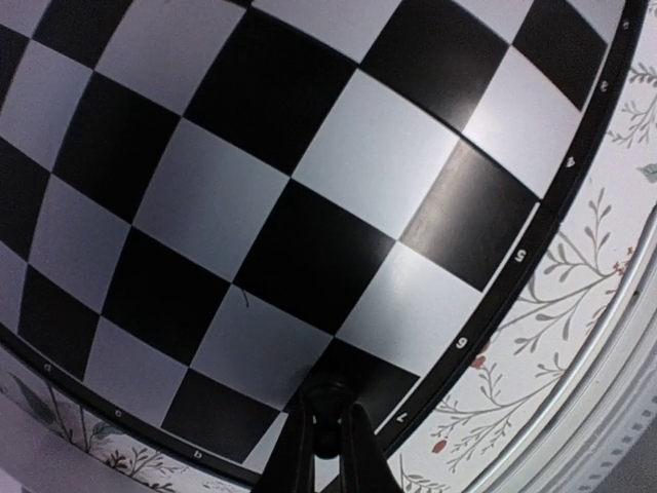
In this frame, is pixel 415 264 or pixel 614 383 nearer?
pixel 415 264

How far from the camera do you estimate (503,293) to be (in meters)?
0.095

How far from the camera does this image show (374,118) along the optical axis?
3.19 inches

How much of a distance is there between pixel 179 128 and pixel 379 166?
0.051 metres

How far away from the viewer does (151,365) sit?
3.68 inches

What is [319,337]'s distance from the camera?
9.4 centimetres

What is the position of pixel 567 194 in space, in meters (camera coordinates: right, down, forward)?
(0.074, -0.014, 0.089)

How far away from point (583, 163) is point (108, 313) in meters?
0.152

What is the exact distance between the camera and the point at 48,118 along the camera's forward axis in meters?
0.074

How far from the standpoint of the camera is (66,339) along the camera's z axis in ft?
0.296

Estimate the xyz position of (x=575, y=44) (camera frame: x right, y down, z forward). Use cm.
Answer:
(7.7, -6.1, 7.7)

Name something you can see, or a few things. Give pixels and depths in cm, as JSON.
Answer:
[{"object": "board", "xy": [268, 205], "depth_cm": 8.5}]

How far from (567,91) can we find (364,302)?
0.288 ft

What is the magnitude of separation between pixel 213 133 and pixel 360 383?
3.19 inches

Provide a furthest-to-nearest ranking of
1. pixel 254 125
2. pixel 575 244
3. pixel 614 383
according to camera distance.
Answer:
1. pixel 614 383
2. pixel 575 244
3. pixel 254 125

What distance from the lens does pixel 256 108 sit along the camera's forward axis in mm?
79

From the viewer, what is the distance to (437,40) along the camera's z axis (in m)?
0.077

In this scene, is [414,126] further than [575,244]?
No
